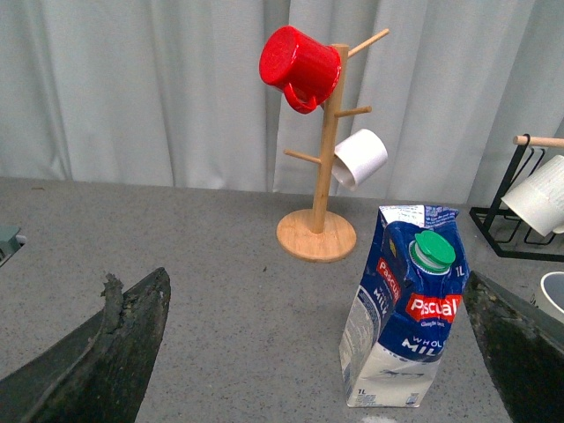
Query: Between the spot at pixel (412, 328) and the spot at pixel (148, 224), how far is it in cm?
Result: 46.7 cm.
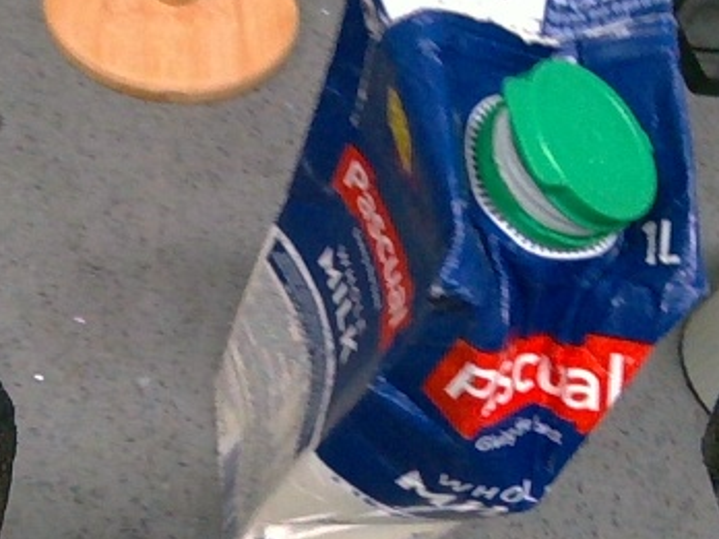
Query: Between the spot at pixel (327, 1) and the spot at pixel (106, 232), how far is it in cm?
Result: 20.3 cm.
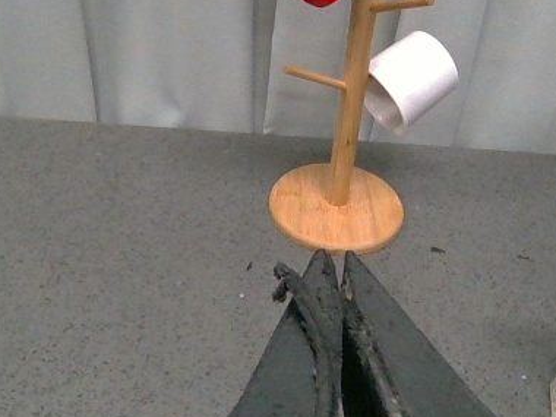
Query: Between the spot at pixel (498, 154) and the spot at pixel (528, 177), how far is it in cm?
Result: 4.9 cm.
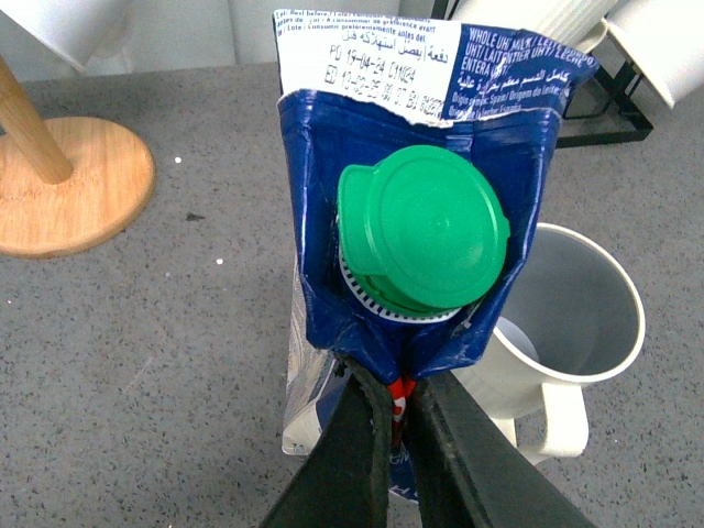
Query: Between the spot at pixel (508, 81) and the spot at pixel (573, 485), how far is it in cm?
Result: 24.5 cm.
